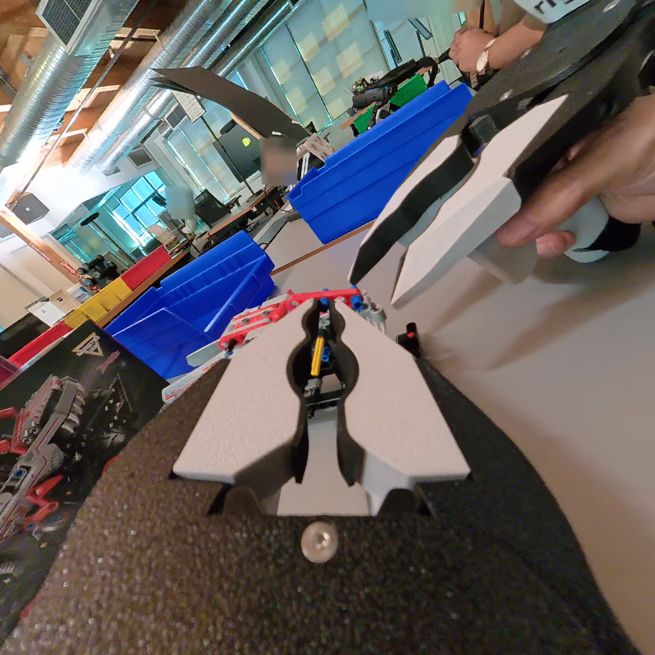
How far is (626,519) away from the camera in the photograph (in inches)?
4.22

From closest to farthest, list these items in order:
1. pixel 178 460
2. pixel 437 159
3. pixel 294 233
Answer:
pixel 178 460, pixel 437 159, pixel 294 233

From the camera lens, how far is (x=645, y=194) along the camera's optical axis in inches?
6.01

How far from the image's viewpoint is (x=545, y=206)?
0.132m

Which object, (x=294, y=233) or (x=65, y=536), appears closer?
(x=65, y=536)

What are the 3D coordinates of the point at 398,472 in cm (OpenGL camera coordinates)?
(1.5, -3.1, -6.4)

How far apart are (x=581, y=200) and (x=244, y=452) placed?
0.166m

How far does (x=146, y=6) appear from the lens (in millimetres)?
3930

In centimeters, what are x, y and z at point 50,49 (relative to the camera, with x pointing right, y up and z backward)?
(-269.2, 267.8, -294.5)

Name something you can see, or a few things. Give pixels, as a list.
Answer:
- model (271, 314)

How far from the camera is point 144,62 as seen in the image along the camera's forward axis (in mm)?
4747

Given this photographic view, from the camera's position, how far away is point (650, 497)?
108 mm

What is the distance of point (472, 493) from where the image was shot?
6.1 cm

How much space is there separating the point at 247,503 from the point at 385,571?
27 mm

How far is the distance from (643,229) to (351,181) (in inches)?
13.86

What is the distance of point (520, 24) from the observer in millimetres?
644

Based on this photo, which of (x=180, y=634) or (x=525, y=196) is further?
(x=525, y=196)

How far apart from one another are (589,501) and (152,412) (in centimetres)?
35.5
